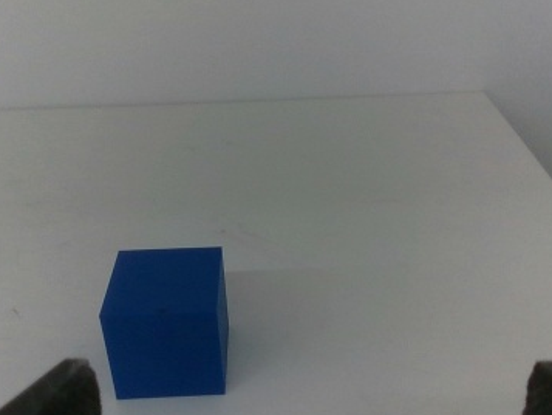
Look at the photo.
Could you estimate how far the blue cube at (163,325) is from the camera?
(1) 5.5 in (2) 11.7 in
(2)
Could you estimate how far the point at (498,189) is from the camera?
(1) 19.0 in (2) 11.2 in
(1)
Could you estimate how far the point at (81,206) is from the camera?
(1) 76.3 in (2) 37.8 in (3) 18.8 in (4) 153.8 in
(3)
